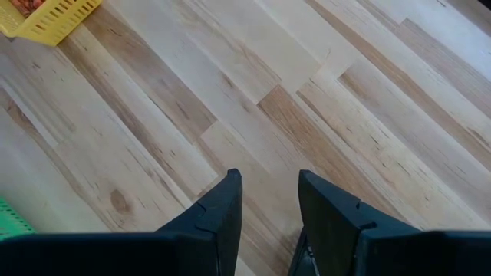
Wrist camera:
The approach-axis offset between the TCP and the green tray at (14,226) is 12.8 cm.
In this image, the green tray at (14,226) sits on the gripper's left.
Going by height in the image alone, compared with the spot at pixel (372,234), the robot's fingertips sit higher.
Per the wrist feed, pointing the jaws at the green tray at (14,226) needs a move down.
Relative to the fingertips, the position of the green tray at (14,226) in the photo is lower.
